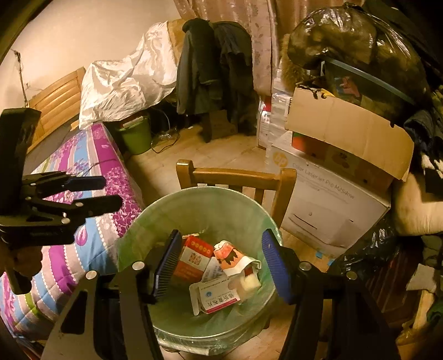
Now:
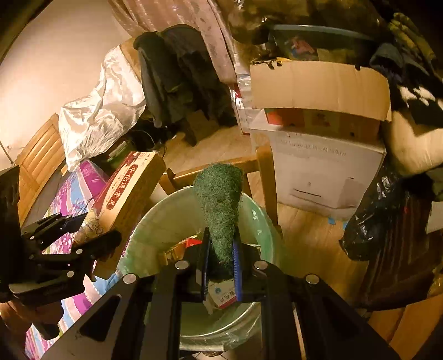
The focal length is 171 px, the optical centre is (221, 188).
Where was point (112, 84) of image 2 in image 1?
[147, 56]
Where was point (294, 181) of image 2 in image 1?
[297, 207]
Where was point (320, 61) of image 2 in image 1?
[360, 106]
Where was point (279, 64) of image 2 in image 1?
[323, 96]
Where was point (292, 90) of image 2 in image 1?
[327, 125]
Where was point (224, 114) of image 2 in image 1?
[245, 121]
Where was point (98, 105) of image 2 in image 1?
[128, 72]
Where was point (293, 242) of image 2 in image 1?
hidden
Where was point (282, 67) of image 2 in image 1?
[325, 100]
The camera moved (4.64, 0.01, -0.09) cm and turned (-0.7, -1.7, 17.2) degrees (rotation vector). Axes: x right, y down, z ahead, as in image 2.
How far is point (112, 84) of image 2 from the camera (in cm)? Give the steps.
Match in image 1: (147, 56)
Lens distortion: too large to triangulate
Estimated depth ~ 116.6 cm
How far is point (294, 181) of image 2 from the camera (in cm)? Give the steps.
Match in image 1: (297, 207)
Lens distortion: too large to triangulate
Estimated depth ~ 66.4 cm
